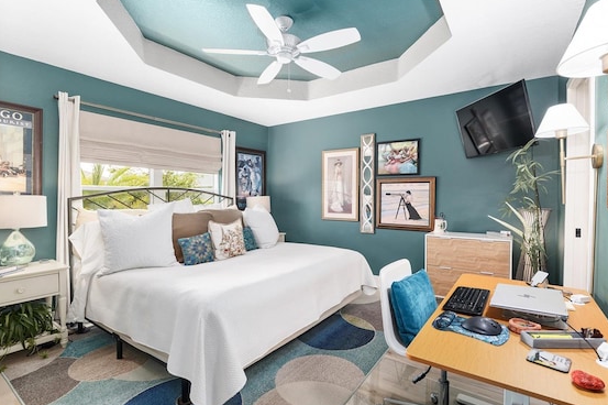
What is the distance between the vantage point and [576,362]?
1059 millimetres

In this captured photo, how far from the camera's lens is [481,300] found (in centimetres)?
161

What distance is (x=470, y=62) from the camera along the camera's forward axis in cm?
284

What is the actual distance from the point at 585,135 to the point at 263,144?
13.8 ft

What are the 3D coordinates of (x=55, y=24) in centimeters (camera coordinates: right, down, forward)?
(-184, -132, 231)

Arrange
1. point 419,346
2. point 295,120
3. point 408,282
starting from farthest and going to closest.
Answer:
point 295,120, point 408,282, point 419,346

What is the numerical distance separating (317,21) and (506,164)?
2.57 metres

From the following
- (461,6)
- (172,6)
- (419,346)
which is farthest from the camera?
(172,6)

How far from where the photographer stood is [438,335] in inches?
49.8

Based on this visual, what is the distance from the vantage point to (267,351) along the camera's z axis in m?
2.16

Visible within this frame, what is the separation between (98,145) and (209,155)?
136cm

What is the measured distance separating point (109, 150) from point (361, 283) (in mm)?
3043

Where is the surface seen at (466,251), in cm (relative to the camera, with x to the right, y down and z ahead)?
(174, 52, 330)

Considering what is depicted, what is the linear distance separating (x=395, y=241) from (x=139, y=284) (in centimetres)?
309

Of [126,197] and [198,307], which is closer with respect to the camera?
[198,307]

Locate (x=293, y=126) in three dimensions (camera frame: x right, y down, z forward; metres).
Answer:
(-0.18, -1.28, 5.15)

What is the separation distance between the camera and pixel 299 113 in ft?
15.2

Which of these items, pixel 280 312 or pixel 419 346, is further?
pixel 280 312

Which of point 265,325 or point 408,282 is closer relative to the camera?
point 408,282

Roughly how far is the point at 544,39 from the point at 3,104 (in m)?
4.52

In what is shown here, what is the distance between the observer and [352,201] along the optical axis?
15.0ft

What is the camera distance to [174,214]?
3.16 metres

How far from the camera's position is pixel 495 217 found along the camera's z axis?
11.5ft
